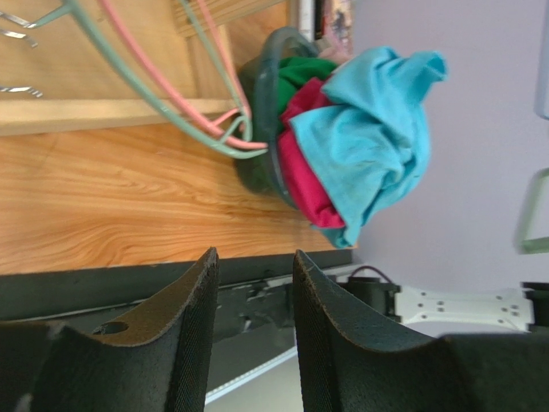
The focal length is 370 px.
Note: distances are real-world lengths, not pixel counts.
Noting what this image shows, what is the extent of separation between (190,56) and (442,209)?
2.202ft

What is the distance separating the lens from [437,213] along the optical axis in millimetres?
870

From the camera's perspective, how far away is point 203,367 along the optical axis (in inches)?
4.34

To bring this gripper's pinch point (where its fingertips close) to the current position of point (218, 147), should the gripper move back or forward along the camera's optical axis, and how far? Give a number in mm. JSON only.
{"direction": "forward", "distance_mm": 213}

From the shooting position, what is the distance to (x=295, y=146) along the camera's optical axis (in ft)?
1.434

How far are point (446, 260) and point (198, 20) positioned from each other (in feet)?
2.389

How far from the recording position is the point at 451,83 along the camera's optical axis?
34.50 inches

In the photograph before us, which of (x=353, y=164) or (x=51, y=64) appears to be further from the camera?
(x=353, y=164)

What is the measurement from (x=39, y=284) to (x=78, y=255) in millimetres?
37

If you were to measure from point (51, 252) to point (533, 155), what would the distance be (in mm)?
881

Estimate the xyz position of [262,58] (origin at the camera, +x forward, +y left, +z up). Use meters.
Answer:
(0.457, 0.016, 0.182)

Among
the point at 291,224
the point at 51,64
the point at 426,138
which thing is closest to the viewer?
the point at 51,64

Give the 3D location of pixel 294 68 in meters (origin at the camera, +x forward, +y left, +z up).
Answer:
(0.504, -0.027, 0.186)

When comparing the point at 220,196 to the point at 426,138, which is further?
the point at 426,138

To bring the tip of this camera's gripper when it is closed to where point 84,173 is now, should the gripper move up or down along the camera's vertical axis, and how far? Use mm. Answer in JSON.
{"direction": "up", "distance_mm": 50}

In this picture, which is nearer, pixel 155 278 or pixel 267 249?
pixel 155 278

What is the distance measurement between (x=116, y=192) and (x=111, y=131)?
5.8 centimetres

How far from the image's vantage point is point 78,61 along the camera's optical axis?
1.037 feet

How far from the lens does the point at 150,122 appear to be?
0.359 metres

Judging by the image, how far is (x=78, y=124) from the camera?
28.3 centimetres

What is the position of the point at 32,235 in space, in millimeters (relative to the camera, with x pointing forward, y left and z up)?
(280, 190, -23)

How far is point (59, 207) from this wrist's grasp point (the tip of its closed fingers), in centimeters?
23.0

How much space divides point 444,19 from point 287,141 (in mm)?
709

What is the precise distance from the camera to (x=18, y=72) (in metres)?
0.273

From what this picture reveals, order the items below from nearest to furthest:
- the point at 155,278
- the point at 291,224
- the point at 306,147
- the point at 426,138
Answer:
the point at 155,278
the point at 306,147
the point at 426,138
the point at 291,224

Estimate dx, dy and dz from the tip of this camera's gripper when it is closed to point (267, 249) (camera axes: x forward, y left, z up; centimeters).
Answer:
(42.2, 0.3, -4.7)

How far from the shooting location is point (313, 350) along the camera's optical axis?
96 mm
